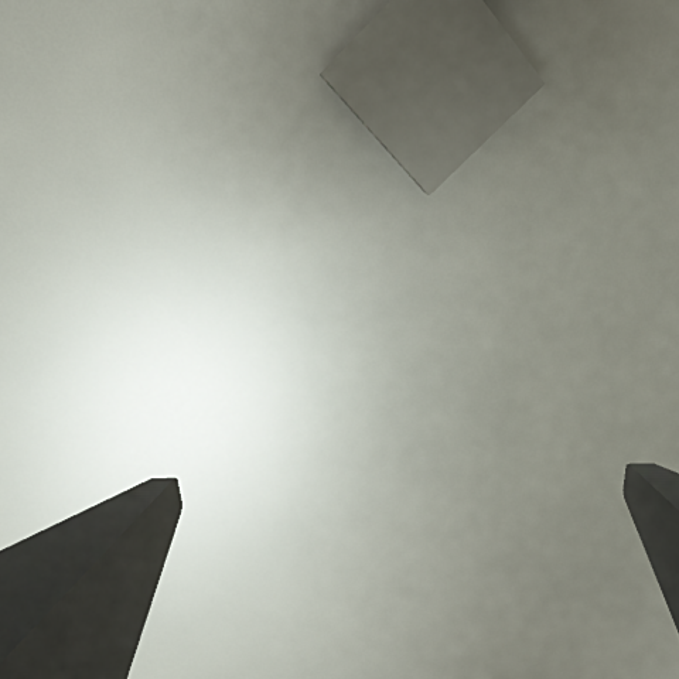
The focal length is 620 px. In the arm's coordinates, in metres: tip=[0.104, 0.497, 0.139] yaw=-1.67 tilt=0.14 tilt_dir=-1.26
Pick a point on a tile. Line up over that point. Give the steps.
Tile: at (432, 82)
Where the gripper would land: (354, 307)
Offset right in the image ~ 0.028 m
Offset up in the image ~ 0.074 m
Image right, in the arm's axes = (cos(yaw), sin(yaw)) = (cos(-1.67), sin(-1.67)) = (-0.099, -0.995)
Image up, in the arm's axes = (-sin(yaw), cos(yaw)) = (0.995, -0.099)
Move = offset right * image right + offset up * image up = 0.028 * (-0.099, -0.995) + 0.074 * (0.995, -0.099) = (0.071, -0.035) m
Target = tip + move = (0.104, 0.497) + (0.071, -0.035) = (0.175, 0.462) m
Distance to move = sqrt(0.071**2 + (-0.035)**2) = 0.079 m
Already lined up (within 0.02 m)? 0.079 >= 0.02, so no
